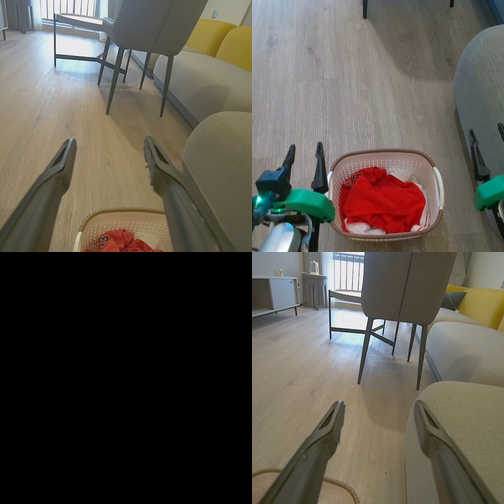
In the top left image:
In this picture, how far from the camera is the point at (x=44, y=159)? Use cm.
~72.2 centimetres
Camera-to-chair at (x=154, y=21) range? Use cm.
~82.5 centimetres
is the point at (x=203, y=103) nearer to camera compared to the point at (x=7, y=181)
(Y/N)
N
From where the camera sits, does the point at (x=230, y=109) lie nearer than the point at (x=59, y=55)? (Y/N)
Y
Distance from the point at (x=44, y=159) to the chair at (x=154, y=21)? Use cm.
~82.6 centimetres
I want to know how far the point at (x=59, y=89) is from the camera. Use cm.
~128.9 centimetres
